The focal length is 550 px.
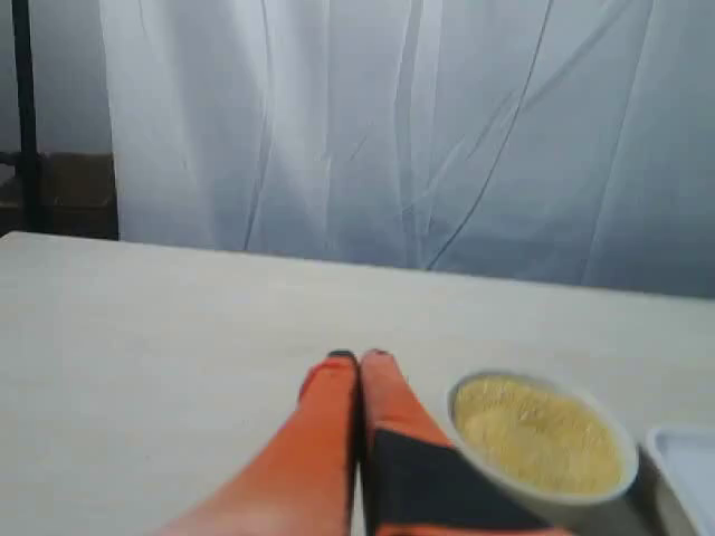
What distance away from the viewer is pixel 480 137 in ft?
2.48

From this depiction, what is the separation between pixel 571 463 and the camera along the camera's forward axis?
1.181 feet

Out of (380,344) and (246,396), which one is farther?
(380,344)

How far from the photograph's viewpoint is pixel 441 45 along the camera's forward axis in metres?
0.71

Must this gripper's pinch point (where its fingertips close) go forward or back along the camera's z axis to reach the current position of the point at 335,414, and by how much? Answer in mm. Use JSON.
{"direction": "back", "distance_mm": 32}

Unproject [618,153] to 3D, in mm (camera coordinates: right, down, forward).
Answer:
(356, -122, 752)

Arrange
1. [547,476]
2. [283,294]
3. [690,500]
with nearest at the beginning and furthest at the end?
[547,476], [690,500], [283,294]

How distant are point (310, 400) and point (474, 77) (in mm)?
699

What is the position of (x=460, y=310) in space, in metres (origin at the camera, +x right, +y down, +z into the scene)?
(0.118, 0.076, 0.619)

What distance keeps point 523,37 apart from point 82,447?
0.65m

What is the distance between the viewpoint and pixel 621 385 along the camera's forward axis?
514 millimetres

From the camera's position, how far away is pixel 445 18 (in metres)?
0.70

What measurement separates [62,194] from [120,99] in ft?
0.86

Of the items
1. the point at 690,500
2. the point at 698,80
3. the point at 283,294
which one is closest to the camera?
the point at 690,500

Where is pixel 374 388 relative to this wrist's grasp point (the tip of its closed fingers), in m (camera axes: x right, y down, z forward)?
(0.002, -0.006, -0.023)

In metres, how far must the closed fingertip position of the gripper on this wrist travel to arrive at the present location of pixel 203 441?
0.33

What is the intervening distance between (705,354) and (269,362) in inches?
17.76

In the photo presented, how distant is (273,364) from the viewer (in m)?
0.50

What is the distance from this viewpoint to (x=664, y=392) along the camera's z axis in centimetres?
51.1

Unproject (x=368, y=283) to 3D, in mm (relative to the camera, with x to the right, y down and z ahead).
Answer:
(15, 48, 664)

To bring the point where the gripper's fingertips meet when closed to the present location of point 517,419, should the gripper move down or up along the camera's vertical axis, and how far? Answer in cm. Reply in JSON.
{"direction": "down", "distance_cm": 9.3}

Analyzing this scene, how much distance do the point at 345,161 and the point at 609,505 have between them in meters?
0.53

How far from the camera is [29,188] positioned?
0.83m

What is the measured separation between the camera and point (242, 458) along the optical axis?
1.285ft

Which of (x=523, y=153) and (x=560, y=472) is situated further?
(x=523, y=153)

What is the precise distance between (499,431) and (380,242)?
1.552 feet

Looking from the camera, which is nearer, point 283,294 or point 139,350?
point 139,350
